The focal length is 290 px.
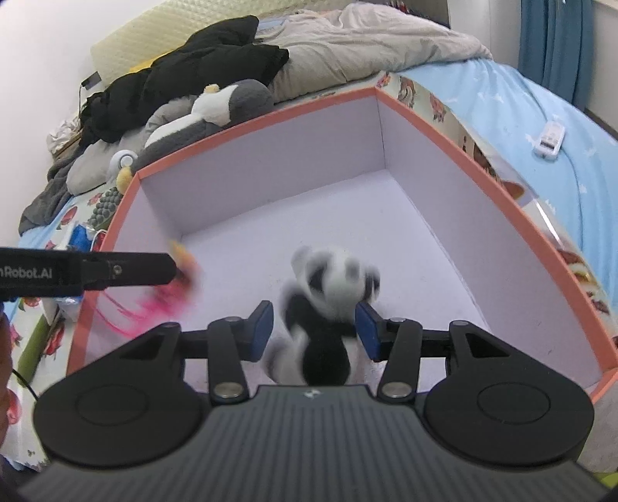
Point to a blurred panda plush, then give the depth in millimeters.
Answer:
[332, 286], 141 millimeters

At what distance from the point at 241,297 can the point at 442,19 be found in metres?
1.948

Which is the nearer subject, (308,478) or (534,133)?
(308,478)

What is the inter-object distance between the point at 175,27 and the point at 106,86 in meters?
0.667

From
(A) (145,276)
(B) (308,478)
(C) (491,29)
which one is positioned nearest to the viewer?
(B) (308,478)

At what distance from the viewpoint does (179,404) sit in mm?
53

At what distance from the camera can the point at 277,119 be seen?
29.7 cm

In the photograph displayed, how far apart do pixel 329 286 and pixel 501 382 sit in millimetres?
96

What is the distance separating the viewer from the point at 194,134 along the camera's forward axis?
0.411 metres

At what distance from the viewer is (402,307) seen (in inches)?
9.31

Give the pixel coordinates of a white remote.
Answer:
(549, 139)

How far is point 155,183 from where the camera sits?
1.009ft

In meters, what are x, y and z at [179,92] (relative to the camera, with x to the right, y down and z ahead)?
(-0.311, -0.348, 0.549)

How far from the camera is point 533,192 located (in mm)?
167

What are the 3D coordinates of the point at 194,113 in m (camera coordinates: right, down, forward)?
(-0.212, -0.229, 0.444)

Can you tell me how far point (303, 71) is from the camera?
563mm

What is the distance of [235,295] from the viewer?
11.44 inches

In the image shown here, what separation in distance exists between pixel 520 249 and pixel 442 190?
101 mm

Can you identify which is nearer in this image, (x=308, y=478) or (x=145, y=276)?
(x=308, y=478)
